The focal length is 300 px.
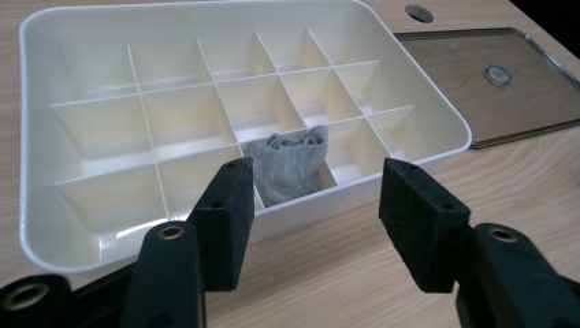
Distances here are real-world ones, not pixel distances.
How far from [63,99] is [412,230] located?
271 mm

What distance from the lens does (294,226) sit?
0.234m

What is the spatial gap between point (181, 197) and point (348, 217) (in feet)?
0.462

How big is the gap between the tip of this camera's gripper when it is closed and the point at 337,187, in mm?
70

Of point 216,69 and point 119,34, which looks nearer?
point 119,34

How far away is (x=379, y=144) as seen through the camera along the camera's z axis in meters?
0.249

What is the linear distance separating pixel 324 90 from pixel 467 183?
17.7 cm

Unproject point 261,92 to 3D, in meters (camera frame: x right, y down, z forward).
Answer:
(-0.026, -0.066, 0.273)

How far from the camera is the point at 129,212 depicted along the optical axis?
0.727 feet

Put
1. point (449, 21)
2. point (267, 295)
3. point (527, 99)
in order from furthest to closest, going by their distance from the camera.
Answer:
point (449, 21) > point (527, 99) > point (267, 295)

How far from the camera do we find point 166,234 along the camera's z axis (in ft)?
0.227

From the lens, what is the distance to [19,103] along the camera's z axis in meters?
0.254

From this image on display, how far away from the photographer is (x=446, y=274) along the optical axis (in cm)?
7.5

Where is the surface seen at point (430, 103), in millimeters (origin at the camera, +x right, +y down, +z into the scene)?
(123, -54, 261)

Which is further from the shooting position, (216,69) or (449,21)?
(449,21)

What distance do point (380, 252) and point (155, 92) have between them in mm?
222

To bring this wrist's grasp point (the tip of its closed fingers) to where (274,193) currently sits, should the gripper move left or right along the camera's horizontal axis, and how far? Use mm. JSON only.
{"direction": "left", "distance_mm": 21}

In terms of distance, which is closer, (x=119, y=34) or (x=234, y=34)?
(x=119, y=34)

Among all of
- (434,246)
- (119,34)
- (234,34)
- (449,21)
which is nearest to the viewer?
(434,246)

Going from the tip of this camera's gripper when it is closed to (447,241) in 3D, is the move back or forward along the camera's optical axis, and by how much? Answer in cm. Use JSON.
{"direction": "back", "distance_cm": 4.1}

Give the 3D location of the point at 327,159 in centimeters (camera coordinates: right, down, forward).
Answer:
(3.6, -0.5, 28.4)

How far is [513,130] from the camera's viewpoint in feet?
1.205

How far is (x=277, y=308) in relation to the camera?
8.30 inches

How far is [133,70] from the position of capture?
0.768 feet

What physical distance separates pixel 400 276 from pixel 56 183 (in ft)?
0.824

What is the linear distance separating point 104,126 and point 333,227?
0.664 ft

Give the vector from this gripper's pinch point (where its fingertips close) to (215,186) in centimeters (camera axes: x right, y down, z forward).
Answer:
(-3.1, -0.1, -2.9)
